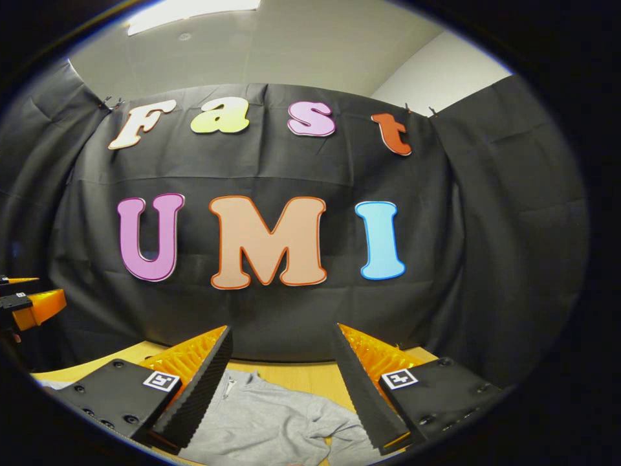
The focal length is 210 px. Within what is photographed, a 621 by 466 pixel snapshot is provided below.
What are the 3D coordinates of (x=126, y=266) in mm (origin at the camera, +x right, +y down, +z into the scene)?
(-592, 122, 472)

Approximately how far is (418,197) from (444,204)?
0.512 ft

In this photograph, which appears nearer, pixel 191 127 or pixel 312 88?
pixel 191 127

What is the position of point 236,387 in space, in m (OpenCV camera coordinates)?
(-0.183, 0.485, 0.395)

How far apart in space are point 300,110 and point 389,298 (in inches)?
39.15

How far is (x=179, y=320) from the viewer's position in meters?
0.553

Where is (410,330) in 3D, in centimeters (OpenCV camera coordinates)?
(39.9, 41.2, 65.3)

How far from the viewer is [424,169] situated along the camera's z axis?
2.886ft

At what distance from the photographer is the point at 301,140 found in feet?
2.620

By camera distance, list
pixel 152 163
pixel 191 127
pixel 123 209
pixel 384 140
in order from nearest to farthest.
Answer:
1. pixel 123 209
2. pixel 152 163
3. pixel 191 127
4. pixel 384 140

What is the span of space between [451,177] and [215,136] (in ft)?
3.827

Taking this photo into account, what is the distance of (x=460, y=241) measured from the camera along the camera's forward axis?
0.771m

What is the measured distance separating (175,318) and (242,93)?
116.4cm

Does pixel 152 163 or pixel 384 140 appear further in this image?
pixel 384 140

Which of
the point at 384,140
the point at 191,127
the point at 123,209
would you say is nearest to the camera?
the point at 123,209

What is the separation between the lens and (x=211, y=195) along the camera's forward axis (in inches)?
25.14

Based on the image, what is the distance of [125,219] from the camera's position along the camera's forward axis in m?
0.478

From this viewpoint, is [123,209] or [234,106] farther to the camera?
[234,106]

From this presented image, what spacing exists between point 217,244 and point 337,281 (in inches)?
16.44

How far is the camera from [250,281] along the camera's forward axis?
24.88 inches

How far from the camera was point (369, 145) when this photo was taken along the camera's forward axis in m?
0.861

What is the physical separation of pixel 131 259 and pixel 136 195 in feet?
0.822

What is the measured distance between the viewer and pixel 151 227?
539 millimetres
